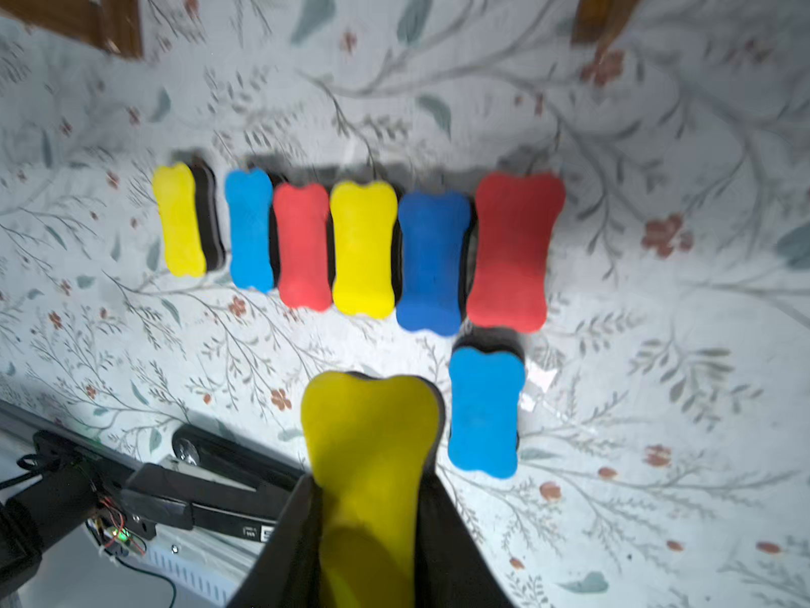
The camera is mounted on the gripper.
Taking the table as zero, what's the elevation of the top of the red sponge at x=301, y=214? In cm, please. Roughly 2.2 centimetres.
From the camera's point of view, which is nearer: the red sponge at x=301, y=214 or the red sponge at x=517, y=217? The red sponge at x=517, y=217.
